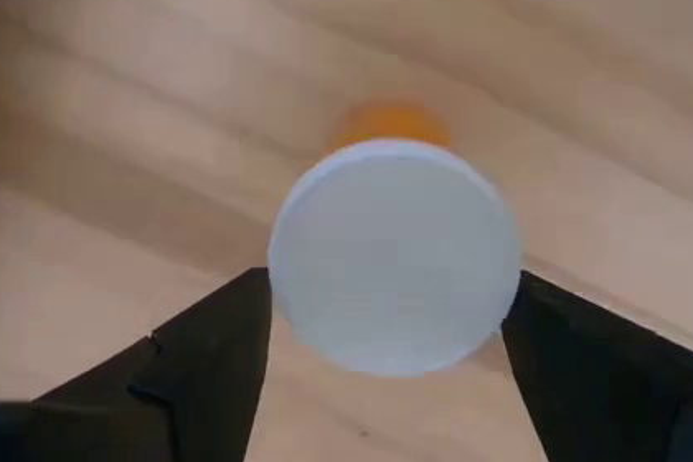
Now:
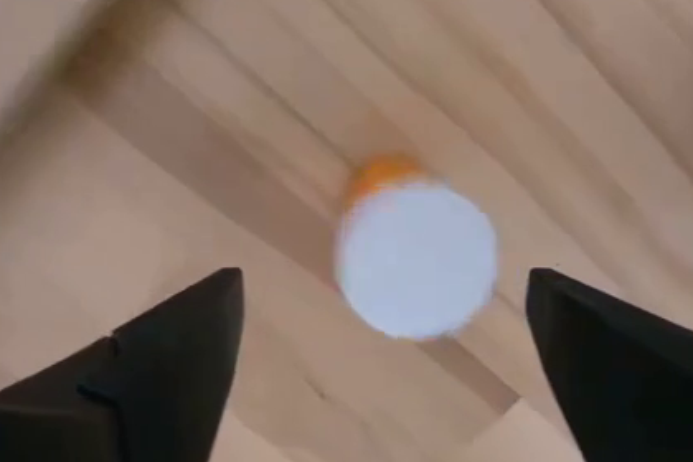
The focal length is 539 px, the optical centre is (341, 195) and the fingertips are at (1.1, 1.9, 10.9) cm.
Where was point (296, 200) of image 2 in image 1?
[251, 220]
